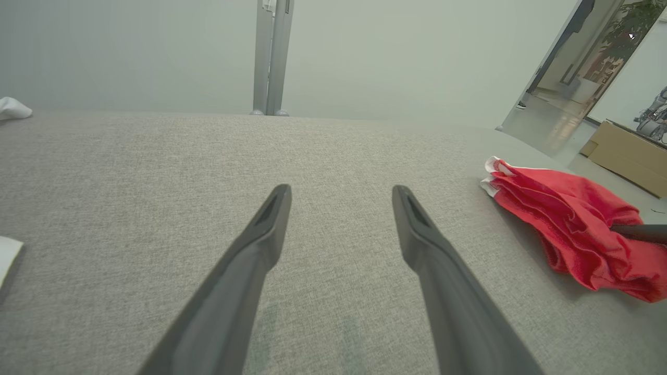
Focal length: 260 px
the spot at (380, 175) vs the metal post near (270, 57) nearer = spot at (380, 175)
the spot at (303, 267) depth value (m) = 0.17
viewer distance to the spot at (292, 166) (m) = 0.26
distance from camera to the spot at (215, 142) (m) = 0.27
